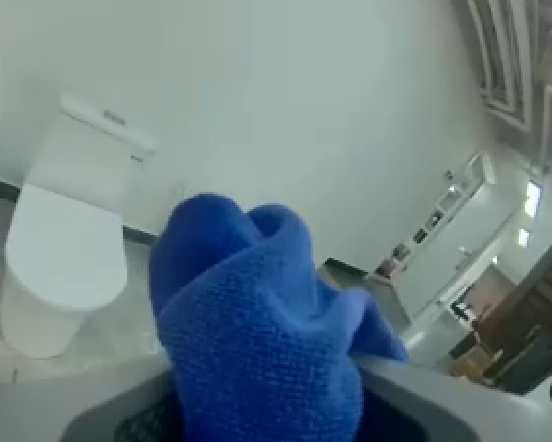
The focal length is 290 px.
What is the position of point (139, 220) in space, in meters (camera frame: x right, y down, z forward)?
(-0.778, 0.000, 1.621)

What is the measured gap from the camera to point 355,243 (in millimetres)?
2764

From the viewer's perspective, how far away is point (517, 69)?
1.749m

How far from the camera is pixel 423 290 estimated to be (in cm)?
341.3

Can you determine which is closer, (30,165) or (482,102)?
(30,165)

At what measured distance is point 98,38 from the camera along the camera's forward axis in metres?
0.999

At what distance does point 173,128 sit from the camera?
4.566 ft

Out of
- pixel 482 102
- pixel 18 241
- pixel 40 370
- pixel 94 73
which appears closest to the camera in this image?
pixel 18 241

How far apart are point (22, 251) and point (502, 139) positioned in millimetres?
4207

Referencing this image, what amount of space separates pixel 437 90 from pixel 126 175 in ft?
7.397

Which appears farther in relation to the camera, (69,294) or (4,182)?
(4,182)

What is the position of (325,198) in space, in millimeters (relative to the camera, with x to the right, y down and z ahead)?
(374, -167, 2200)

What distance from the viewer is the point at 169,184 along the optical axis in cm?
157.2

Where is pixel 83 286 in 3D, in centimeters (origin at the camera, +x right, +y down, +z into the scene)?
(-52.0, 18.3, 72.1)

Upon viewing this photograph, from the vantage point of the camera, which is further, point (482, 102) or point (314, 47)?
point (482, 102)

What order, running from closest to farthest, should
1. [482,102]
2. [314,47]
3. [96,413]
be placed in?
[96,413] → [314,47] → [482,102]

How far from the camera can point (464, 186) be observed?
3641mm

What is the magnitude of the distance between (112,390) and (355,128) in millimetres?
2039

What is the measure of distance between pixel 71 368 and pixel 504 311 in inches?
161.19

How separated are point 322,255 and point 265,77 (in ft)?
5.442

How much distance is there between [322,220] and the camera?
2.332 meters

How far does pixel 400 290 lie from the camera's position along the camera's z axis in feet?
12.216

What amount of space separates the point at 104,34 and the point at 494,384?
4468 mm
